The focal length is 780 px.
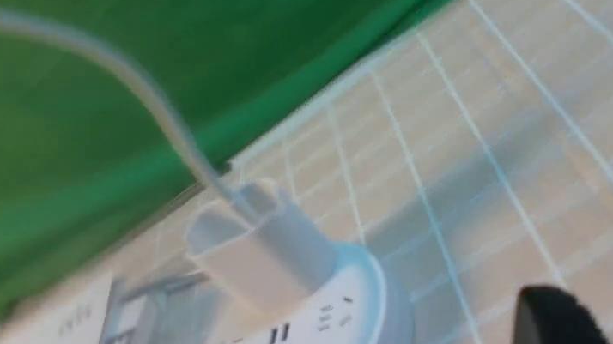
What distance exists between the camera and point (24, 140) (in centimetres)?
70.9

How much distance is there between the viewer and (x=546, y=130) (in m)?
0.455

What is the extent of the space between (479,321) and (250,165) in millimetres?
331

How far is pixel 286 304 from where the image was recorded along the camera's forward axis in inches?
17.64

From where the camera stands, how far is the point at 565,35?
0.504m

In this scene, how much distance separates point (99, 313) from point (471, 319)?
290 millimetres

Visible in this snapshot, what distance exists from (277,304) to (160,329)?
0.161 m

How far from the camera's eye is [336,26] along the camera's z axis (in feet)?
2.204

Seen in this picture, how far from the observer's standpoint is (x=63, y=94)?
27.16 inches

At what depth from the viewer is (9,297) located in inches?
31.44

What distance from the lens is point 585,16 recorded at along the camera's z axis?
0.502 metres

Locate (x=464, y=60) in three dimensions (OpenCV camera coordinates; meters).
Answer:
(0.116, -0.082, 0.567)

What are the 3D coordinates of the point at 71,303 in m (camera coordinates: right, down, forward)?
(-0.183, 0.102, 0.613)

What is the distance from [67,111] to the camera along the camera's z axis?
0.699 meters

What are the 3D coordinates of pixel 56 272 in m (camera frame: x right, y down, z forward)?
(-0.249, 0.100, 0.783)

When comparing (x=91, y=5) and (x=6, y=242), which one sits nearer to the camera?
(x=91, y=5)

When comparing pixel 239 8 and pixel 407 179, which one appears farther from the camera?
pixel 239 8

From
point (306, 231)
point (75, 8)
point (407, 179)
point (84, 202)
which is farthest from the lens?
point (84, 202)

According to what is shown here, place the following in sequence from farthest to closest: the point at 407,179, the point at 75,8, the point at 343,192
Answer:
the point at 75,8 > the point at 343,192 > the point at 407,179

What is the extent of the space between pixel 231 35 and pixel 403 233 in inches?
10.75

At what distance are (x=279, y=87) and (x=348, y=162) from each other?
14.5 centimetres

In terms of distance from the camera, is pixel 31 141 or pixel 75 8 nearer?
pixel 75 8

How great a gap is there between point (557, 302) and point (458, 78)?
458 millimetres
